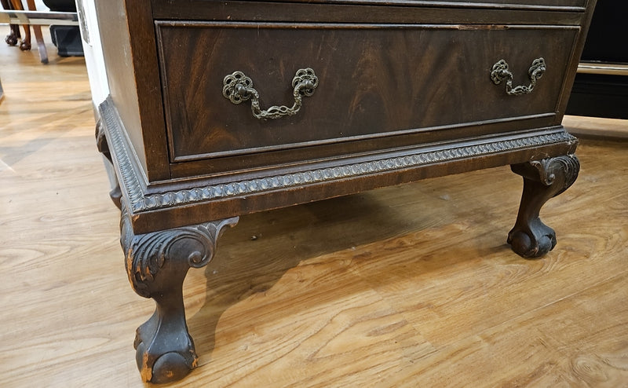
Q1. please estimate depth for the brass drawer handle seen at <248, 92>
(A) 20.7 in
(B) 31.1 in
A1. B

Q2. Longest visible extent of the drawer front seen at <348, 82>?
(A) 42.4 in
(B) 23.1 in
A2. B

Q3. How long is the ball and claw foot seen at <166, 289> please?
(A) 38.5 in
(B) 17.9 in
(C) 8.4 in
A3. C

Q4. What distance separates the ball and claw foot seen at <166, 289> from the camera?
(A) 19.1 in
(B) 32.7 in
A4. B

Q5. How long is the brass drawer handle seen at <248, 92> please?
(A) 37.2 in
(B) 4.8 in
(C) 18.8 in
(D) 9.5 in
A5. B

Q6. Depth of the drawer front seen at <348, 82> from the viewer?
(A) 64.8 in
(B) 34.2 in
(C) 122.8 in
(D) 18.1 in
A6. B

